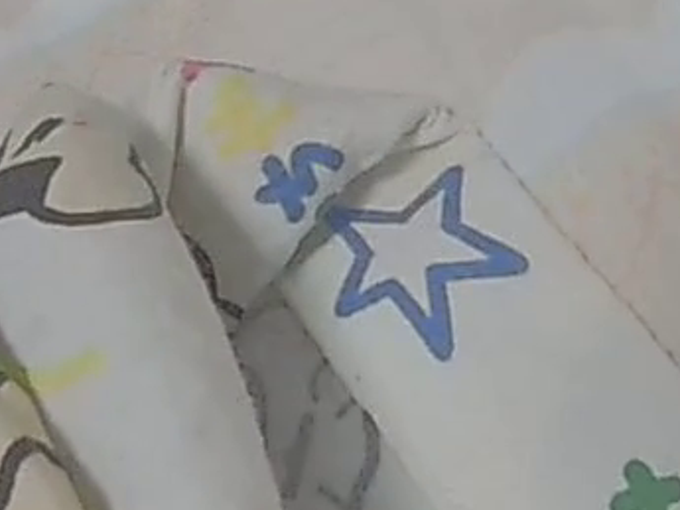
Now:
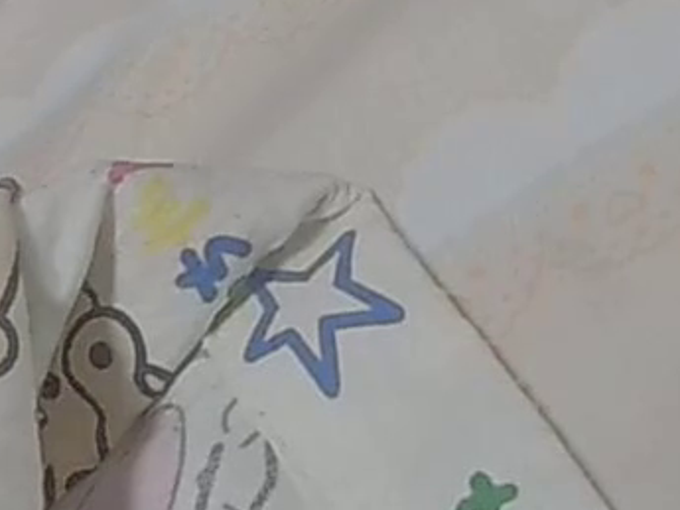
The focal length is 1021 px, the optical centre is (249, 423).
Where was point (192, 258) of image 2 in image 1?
moved
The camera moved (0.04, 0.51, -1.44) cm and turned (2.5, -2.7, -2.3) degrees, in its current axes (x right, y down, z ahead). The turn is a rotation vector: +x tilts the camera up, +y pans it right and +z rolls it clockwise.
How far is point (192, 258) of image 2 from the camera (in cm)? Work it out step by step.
Match in image 1: it moved, so can't triangulate
Estimated depth ≈ 15.4 cm
